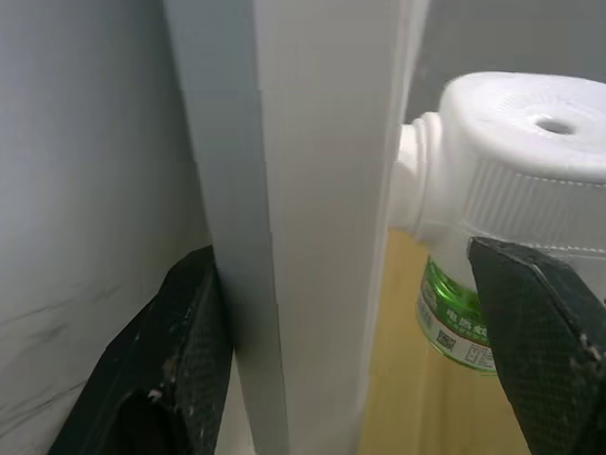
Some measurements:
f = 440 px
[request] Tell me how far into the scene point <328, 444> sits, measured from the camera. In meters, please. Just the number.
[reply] 0.110
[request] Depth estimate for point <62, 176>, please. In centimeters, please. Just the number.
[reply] 7.1
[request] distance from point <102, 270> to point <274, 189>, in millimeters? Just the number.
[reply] 40
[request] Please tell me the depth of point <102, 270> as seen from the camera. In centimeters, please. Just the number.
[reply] 8.3
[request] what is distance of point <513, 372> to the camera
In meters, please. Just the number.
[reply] 0.075
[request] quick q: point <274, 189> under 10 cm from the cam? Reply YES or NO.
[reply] YES
